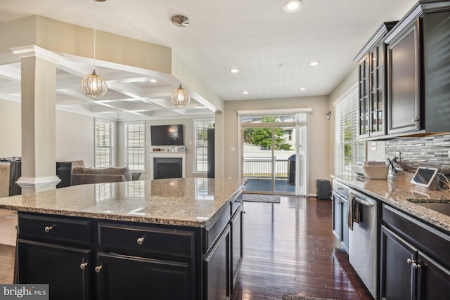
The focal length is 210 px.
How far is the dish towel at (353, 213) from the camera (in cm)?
199.7
